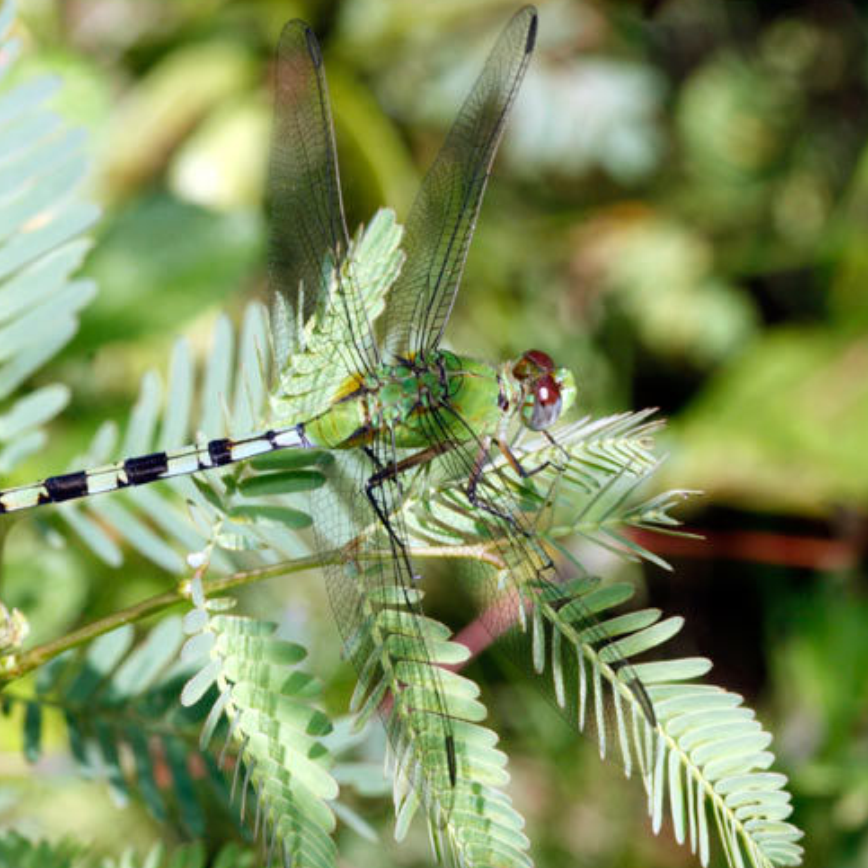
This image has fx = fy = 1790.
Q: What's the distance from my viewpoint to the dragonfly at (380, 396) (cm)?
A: 11.8
